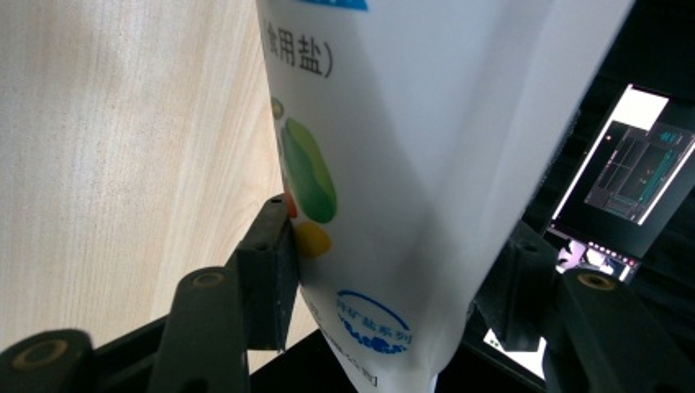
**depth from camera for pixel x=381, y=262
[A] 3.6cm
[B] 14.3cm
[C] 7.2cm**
C

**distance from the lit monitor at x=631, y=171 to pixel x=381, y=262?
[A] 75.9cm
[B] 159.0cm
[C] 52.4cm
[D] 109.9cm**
B

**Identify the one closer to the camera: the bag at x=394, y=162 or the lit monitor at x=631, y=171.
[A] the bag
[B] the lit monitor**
A

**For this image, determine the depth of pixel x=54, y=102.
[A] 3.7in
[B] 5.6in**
B

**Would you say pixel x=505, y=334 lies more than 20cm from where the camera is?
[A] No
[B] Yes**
A

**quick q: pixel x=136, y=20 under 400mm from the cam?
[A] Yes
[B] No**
A

